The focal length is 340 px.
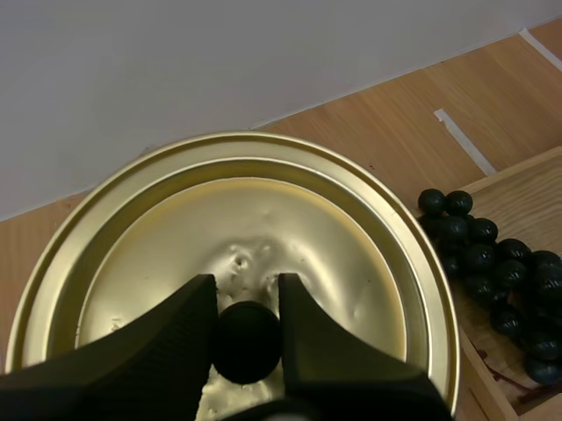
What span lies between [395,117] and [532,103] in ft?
0.49

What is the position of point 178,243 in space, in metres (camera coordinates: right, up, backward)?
(-0.052, -0.016, -0.165)

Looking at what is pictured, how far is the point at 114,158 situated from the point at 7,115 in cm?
8.5

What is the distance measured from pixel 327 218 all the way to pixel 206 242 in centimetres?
6.1

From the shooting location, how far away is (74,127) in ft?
0.84

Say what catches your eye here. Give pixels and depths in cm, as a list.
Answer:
- lid (290, 220): 17.2 cm
- grapes (489, 262): 23.5 cm

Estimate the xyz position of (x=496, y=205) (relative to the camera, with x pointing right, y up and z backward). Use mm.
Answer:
(184, 3, -298)

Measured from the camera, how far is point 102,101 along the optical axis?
0.25 meters

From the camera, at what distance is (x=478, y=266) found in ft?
0.77

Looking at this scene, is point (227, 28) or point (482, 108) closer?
point (227, 28)

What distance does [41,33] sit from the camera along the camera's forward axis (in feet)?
0.63

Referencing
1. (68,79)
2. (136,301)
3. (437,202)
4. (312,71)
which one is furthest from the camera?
(312,71)

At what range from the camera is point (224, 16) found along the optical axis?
9.12 inches

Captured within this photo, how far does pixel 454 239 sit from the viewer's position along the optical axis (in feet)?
0.82

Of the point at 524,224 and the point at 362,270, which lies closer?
the point at 362,270

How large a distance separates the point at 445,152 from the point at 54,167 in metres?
0.35

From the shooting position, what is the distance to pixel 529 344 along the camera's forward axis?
0.721 feet

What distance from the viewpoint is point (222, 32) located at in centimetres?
24.2
